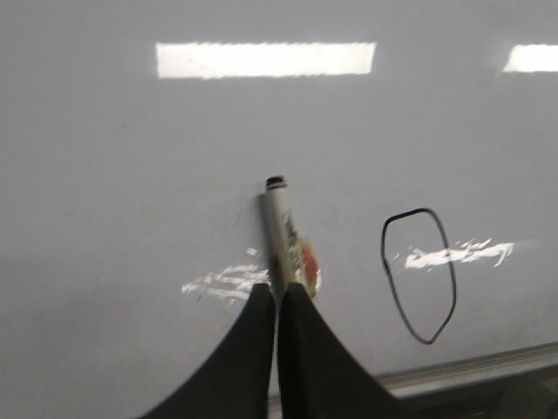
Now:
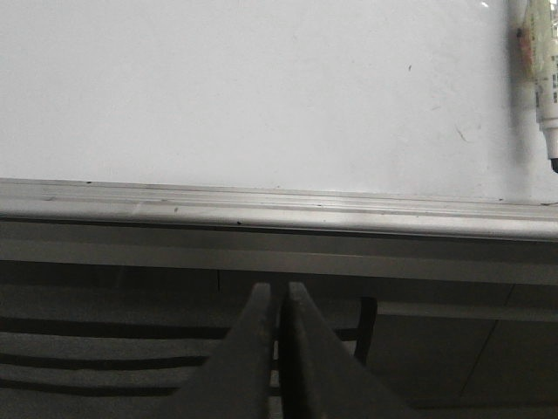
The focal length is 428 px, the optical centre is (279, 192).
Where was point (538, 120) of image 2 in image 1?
hidden
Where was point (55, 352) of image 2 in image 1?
out of view
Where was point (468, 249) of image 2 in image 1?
out of view
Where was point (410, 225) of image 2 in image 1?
out of view
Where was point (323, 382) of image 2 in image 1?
on the gripper
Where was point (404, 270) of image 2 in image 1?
out of view
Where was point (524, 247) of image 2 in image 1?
out of view
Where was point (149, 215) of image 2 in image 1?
out of view
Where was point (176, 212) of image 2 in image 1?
out of view
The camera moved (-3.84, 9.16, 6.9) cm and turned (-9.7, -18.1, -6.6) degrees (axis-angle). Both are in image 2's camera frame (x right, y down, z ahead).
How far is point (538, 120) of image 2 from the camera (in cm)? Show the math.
In image 1: hidden, so can't triangulate
Estimated depth ~ 21.9 cm
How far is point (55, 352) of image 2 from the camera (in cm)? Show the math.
In image 1: out of view, so can't triangulate
Estimated depth ~ 35.8 cm
